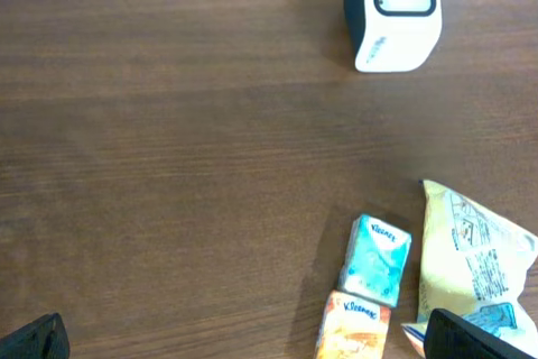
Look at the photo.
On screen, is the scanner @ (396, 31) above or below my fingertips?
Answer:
In the image, the scanner @ (396, 31) is above the fingertips.
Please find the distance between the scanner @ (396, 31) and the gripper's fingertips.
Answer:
Distance is 40.5 cm.
